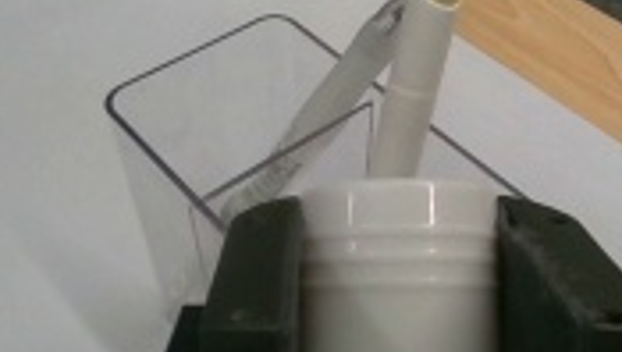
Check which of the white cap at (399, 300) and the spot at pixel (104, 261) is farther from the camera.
The spot at pixel (104, 261).
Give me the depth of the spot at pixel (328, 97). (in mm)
206 millimetres.
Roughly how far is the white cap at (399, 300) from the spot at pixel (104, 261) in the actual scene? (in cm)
23 centimetres.
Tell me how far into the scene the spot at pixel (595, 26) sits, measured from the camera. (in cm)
42 centimetres.
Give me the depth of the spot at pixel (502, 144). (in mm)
335 millimetres.
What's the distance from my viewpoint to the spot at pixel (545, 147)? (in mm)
333 millimetres.
